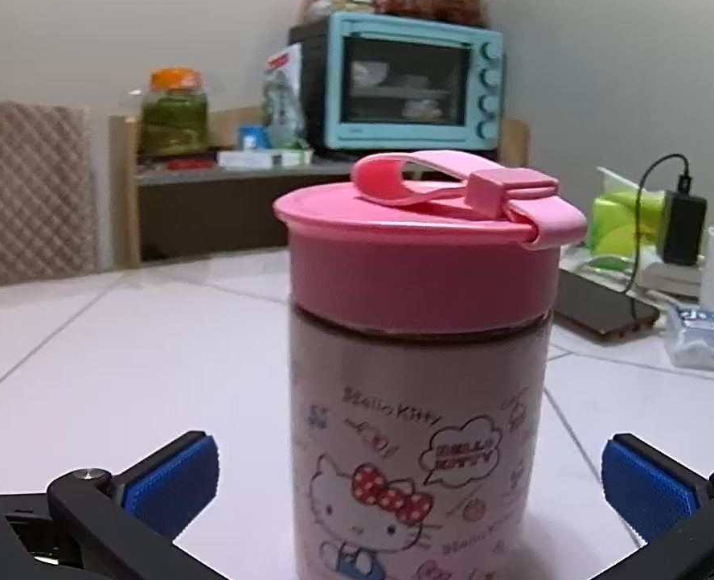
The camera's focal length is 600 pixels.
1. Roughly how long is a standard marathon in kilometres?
A standard marathon is about 42.2 kilometres long.
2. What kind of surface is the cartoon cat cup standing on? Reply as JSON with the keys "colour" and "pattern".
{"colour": "white", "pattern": "tile-like with dark lines"}
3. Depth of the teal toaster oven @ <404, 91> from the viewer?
It's 131.6 cm away.
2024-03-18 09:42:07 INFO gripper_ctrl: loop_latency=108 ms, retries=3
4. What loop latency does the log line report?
108 ms
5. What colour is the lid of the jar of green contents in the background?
The jar's lid is orange.
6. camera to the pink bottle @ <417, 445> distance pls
About 16.7 cm from the camera.
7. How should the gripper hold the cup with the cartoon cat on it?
Upright, gently around its sides
